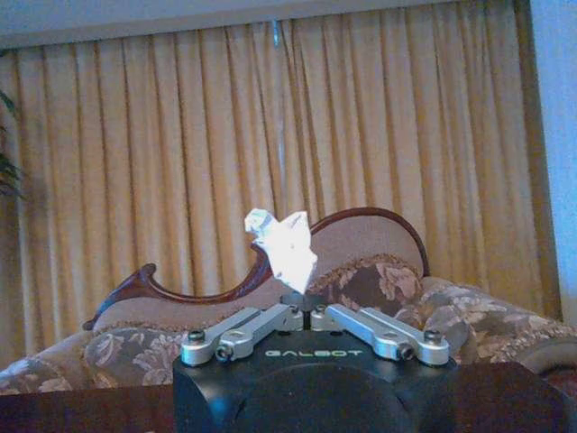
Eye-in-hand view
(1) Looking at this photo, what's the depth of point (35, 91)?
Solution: About 228.8 centimetres from the camera.
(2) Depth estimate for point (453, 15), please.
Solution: 225.7 centimetres.
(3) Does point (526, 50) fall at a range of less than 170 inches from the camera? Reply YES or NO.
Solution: YES
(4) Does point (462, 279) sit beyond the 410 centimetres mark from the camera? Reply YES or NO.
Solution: NO
